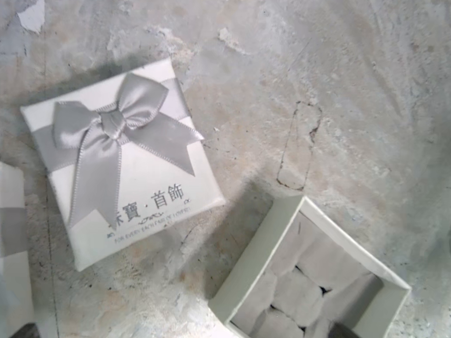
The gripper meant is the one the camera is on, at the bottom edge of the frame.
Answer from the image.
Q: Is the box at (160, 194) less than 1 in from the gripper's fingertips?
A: no
